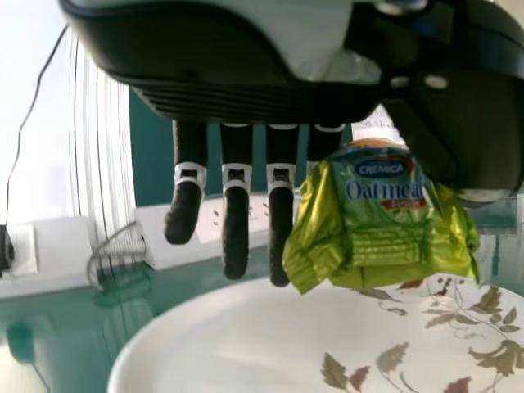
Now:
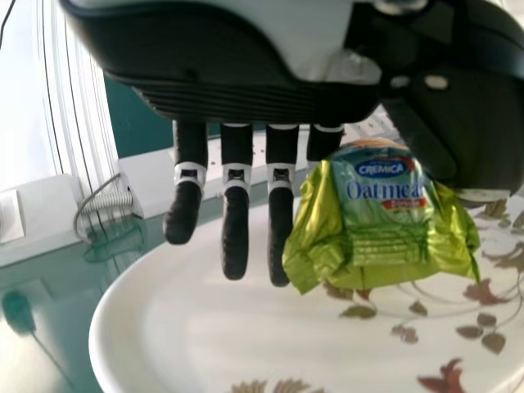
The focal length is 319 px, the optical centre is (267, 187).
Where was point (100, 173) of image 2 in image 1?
[116, 219]
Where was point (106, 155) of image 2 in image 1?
[123, 202]
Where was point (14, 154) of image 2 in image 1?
[35, 189]
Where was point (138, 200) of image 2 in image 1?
[151, 249]
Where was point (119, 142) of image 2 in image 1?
[137, 191]
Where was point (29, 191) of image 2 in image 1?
[46, 229]
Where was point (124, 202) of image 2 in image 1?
[137, 251]
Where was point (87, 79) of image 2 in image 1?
[112, 126]
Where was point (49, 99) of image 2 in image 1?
[74, 141]
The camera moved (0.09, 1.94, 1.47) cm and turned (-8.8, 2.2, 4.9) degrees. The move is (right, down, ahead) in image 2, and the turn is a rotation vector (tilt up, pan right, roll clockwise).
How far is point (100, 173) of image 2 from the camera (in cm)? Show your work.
Match in image 1: (116, 219)
Lens distortion: too large to triangulate
Estimated depth ≈ 39.7 cm
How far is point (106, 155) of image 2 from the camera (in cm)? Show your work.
Match in image 1: (123, 202)
Lens distortion: too large to triangulate
Estimated depth ≈ 40.3 cm
